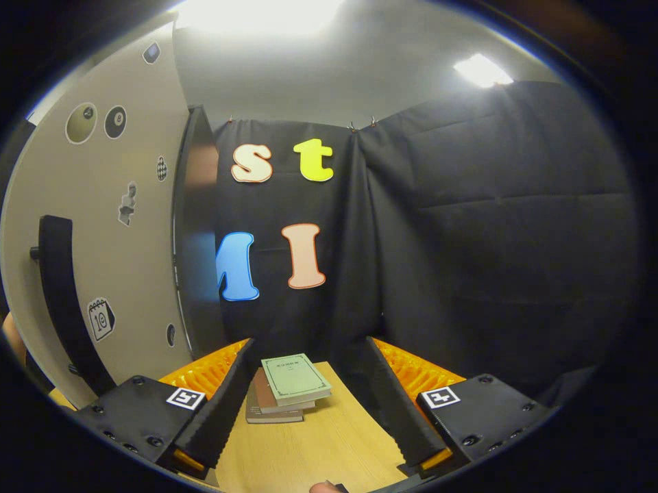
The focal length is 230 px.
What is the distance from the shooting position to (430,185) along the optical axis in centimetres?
72.2

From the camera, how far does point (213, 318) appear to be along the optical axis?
1.604 ft

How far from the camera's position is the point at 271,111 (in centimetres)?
92.5

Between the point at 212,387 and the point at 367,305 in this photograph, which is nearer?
the point at 212,387

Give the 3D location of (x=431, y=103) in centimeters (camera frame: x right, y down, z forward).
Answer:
(46.2, -69.9, 67.5)

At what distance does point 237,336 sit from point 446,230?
895 millimetres

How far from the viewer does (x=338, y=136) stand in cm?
102.8

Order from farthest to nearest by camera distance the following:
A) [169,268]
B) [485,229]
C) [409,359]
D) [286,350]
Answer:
[286,350] > [485,229] > [169,268] > [409,359]

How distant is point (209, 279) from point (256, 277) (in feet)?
0.994

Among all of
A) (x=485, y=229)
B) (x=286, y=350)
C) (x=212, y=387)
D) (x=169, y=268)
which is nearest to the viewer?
(x=212, y=387)

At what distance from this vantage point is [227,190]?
2.578ft

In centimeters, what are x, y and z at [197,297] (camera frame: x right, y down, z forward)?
(-27.2, 12.1, 38.5)

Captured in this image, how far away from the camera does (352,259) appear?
3.048 feet

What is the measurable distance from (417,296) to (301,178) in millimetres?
735

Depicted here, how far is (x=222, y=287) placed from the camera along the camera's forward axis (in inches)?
28.88

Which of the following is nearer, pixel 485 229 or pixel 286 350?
pixel 485 229

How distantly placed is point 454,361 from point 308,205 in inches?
36.38

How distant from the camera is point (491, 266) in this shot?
1.801 feet

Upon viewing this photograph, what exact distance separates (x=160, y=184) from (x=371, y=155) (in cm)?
93.4

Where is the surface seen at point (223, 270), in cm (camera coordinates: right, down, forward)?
(-39.4, 10.2, 74.2)

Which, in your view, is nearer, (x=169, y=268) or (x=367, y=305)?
(x=169, y=268)

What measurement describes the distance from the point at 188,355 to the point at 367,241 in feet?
2.636

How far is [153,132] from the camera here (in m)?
0.194
